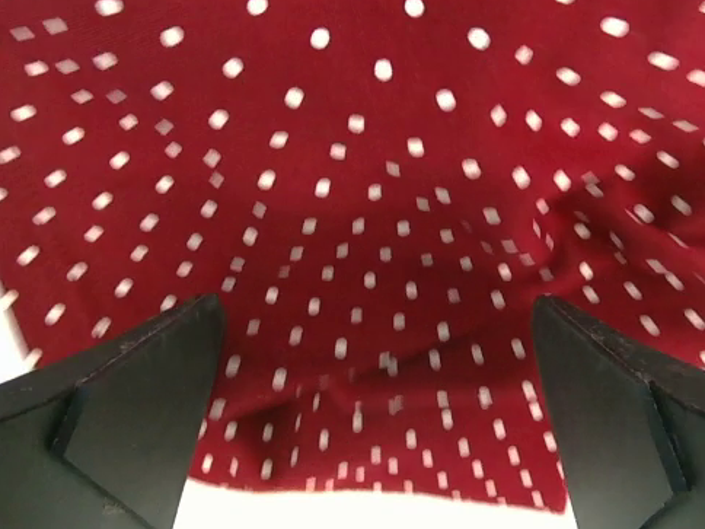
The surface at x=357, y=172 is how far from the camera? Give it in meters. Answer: Estimated at 0.161 m.
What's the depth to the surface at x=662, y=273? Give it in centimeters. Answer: Estimated at 16.4 cm.
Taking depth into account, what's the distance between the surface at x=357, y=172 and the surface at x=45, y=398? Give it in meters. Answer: About 0.099 m.
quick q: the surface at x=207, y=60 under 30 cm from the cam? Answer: Yes.
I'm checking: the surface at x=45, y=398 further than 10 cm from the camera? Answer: No.
